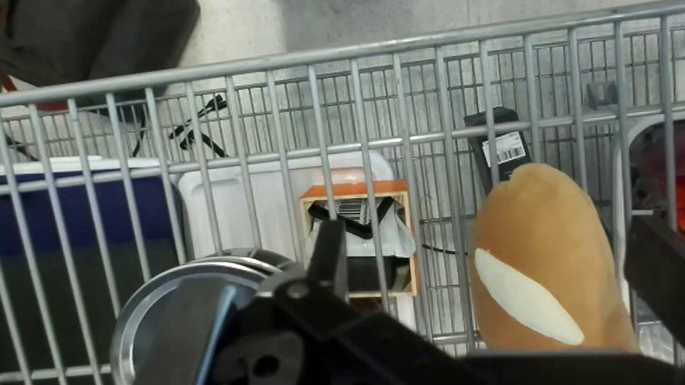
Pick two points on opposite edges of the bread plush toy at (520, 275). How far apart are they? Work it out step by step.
Physical span ≈ 5.5 cm
Edges: (472, 289), (610, 250)
Span in the image = √((610 − 472)² + (289 − 250)²) = 143 px
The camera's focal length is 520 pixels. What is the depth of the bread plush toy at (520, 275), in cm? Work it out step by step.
Distance from the camera = focal length × physical span ÷ span in the image = 520 × 5.5 ÷ 143 = 20.0 cm
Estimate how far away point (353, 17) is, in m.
0.901
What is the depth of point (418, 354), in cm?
8.8
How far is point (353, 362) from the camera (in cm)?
9.1
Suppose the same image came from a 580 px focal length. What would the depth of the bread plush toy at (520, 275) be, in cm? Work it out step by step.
Distance from the camera = focal length × physical span ÷ span in the image = 580 × 5.5 ÷ 143 = 22.3 cm
